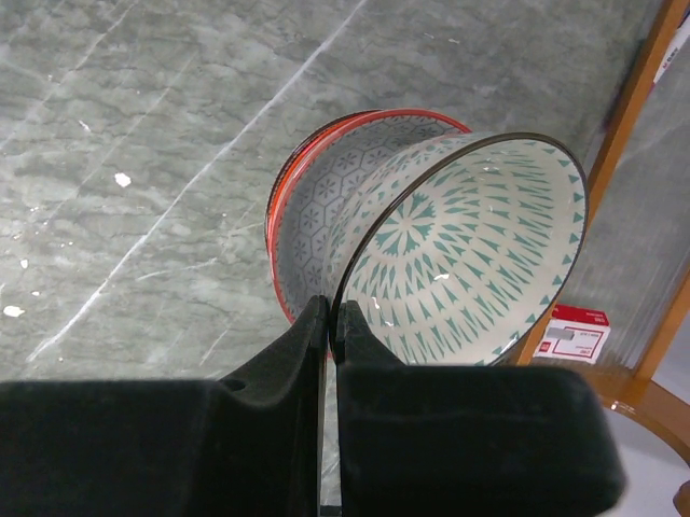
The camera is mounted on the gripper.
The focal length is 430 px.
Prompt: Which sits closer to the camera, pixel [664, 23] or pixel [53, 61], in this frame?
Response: The closer one is pixel [53, 61].

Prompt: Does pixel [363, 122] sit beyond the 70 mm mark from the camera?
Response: yep

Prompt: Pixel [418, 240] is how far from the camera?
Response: The depth is 205 mm.

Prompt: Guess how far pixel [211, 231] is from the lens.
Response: Somewhere near 248 mm.

